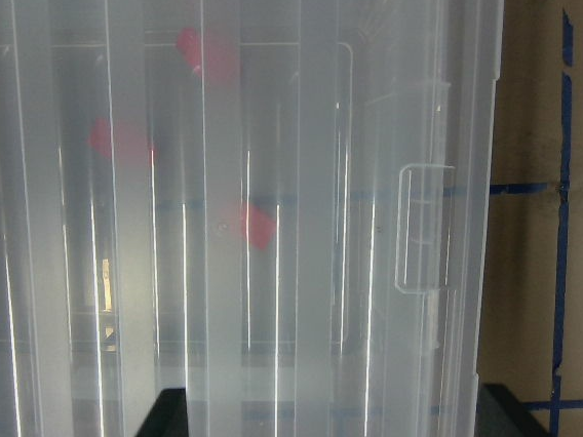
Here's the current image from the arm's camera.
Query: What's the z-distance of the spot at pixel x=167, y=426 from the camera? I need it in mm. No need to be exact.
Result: 124
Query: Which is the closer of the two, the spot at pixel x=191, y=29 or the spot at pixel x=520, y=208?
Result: spot at pixel x=191, y=29
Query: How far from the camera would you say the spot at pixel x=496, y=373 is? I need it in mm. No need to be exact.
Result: 511
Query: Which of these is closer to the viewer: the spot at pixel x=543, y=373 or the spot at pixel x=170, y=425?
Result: spot at pixel x=170, y=425
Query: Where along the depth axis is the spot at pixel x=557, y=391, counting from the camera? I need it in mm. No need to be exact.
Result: 512
